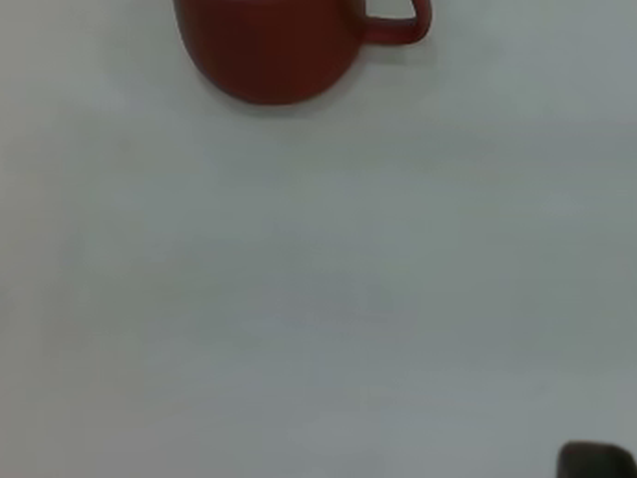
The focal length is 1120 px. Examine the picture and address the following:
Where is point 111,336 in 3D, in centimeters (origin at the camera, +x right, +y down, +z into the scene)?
(-9.4, 4.5, 51.8)

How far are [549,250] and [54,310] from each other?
231 mm

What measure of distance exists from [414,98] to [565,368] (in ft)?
0.524

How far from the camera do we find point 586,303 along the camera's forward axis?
0.507 m

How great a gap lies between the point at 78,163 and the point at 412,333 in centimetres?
18.9

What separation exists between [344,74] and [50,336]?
193 mm

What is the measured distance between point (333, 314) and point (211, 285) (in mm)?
59

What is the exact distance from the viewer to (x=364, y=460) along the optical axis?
48.1cm

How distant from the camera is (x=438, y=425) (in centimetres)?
48.6

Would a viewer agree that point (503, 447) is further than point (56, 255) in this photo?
No

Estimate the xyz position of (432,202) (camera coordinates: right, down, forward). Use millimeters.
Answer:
(55, -18, 537)

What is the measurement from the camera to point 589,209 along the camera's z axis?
52.9cm

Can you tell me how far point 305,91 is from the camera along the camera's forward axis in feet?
1.832

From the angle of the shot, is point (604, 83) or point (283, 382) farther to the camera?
point (604, 83)

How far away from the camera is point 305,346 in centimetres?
50.8

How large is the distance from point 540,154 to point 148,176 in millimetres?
193

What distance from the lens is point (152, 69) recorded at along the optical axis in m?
0.587

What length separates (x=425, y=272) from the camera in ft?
1.707

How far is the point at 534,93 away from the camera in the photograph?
0.562m

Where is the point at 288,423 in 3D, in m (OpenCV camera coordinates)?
(-0.013, 0.080, 0.492)
